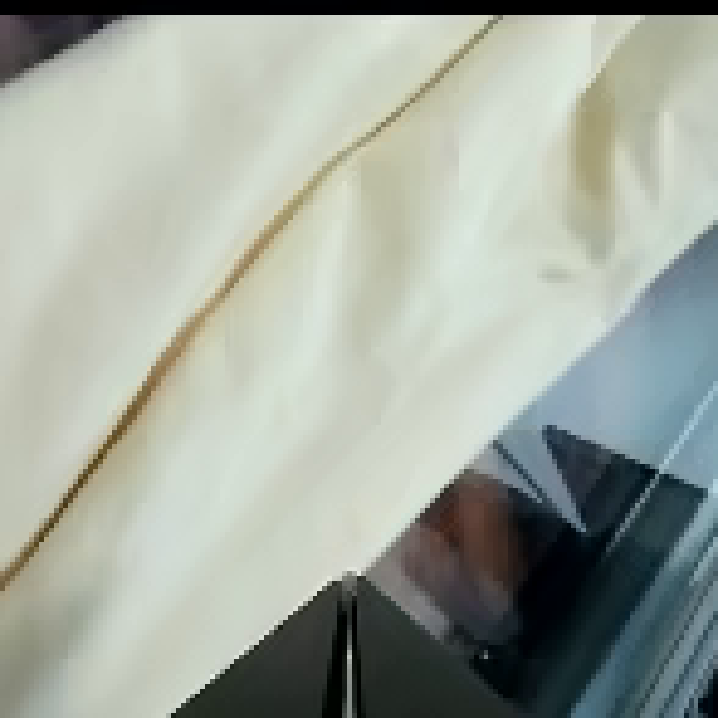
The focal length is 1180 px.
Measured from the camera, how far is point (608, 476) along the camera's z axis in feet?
1.740

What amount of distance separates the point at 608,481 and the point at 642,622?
0.088 meters

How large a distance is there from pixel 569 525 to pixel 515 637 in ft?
0.182

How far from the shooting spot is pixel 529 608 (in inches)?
19.23

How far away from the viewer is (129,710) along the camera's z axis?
0.262 m

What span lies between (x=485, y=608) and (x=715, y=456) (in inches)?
8.95

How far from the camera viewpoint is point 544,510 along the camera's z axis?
18.78 inches

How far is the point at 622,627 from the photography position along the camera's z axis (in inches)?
21.56

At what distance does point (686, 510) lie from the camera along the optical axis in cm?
59.7

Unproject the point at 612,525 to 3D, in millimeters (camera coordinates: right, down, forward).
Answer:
(119, 78, 548)

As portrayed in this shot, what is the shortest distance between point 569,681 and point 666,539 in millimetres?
104

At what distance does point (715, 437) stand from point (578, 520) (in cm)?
15.3

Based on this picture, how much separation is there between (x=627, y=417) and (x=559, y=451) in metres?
0.073

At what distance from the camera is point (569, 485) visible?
49.3 centimetres

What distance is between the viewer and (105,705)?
0.255m

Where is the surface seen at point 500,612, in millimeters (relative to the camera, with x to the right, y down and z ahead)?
(57, 102, 465)

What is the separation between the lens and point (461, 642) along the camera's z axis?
441 mm

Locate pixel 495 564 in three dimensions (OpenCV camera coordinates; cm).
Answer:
(5.3, 7.9, 45.0)
